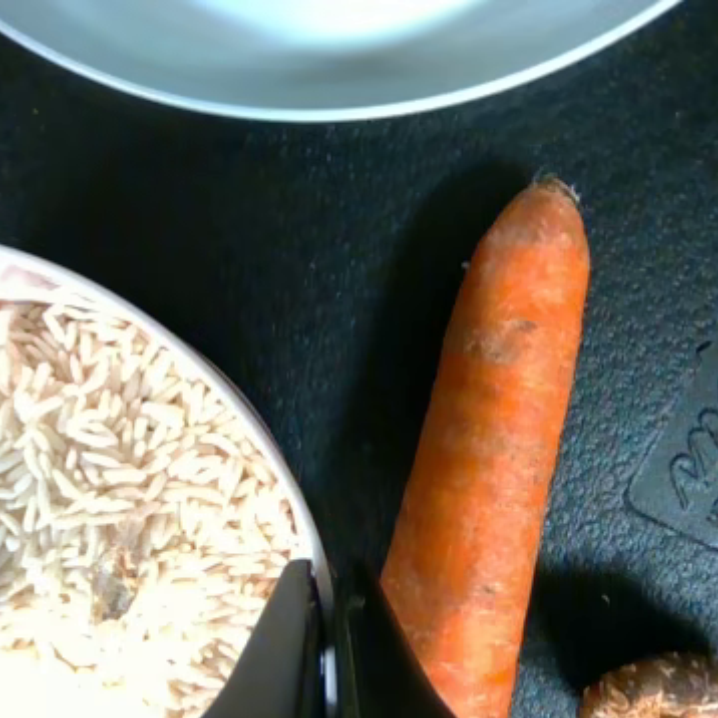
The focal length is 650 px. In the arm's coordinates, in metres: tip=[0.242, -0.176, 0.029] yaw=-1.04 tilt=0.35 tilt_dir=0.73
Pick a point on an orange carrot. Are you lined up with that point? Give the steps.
Orange carrot: at (470, 520)
Going straight down, the gripper lands at: (344, 510)
Gap right in the image ≈ 0.022 m
Gap up in the image ≈ 0.007 m
Image right, in the arm's axes = (cos(yaw), sin(yaw)) = (cos(-1.04), sin(-1.04)) = (0.506, -0.862)
Image up, in the arm's axes = (-sin(yaw), cos(yaw)) = (0.862, 0.506)
Move = gap right × image right + gap up × image up = 0.022 × (0.506, -0.862) + 0.007 × (0.862, 0.506) = (0.017, -0.015) m
Goal = tip + move = (0.242, -0.176) + (0.017, -0.015) = (0.259, -0.191) m
Distance to move = √(0.017² + (-0.015)²) = 0.023 m
Lined up (within 0.02 m)? 0.023 ≥ 0.02, so no
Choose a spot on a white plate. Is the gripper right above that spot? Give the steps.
White plate: at (247, 59)
Going straight down, the gripper lands at: (344, 510)
Gap right in the image ≈ -0.017 m
Gap up in the image ≈ 0.084 m
Image right, in the arm's axes = (cos(yaw), sin(yaw)) = (cos(-1.04), sin(-1.04)) = (0.506, -0.862)
Image up, in the arm's axes = (-sin(yaw), cos(yaw)) = (0.862, 0.506)
Move = gap right × image right + gap up × image up = -0.017 × (0.506, -0.862) + 0.084 × (0.862, 0.506) = (0.064, 0.057) m
Goal = tip + move = (0.242, -0.176) + (0.064, 0.057) = (0.306, -0.119) m
Distance to move = √(0.064² + 0.057²) = 0.086 m
Lined up (within 0.02 m)? 0.086 ≥ 0.02, so no
